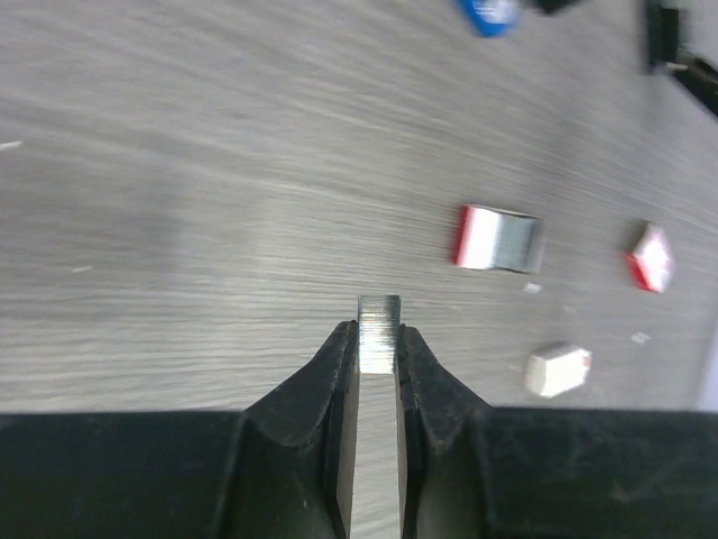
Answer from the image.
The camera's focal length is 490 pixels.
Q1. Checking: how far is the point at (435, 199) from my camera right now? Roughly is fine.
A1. 28 cm.

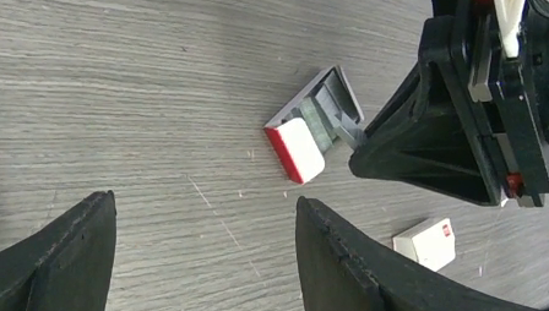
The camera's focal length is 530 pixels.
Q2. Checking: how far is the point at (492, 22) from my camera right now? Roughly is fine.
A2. 20 cm.

